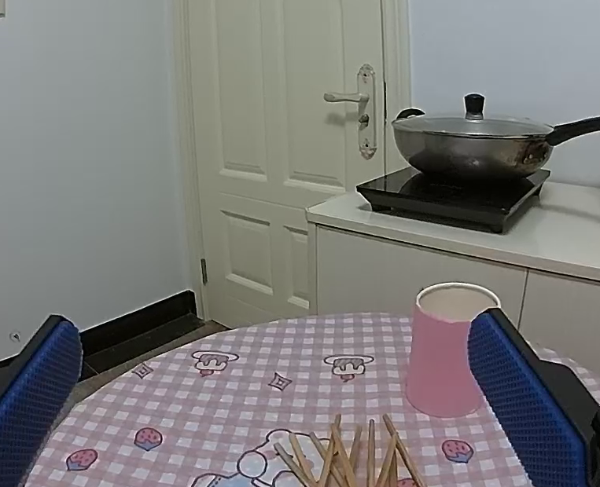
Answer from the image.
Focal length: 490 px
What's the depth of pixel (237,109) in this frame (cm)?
156.8 centimetres
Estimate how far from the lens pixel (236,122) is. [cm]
158.4 centimetres
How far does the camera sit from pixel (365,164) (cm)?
130.6 centimetres
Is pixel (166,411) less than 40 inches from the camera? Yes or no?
yes
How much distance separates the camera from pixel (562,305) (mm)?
596 millimetres
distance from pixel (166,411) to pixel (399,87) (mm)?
982 millimetres
